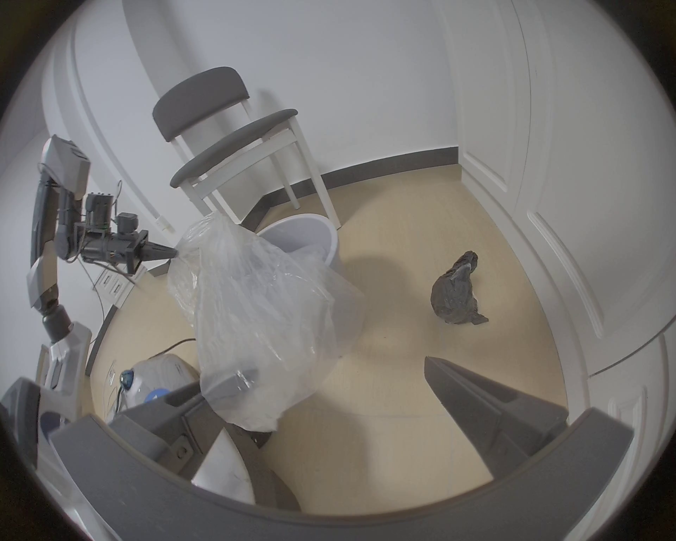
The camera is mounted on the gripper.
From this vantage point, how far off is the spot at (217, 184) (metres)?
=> 0.394m
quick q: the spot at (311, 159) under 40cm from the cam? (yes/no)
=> no
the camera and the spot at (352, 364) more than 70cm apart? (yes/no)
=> no
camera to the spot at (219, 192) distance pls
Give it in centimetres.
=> 75.4cm
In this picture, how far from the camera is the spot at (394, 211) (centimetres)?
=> 66.1cm
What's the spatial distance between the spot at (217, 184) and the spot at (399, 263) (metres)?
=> 0.539m
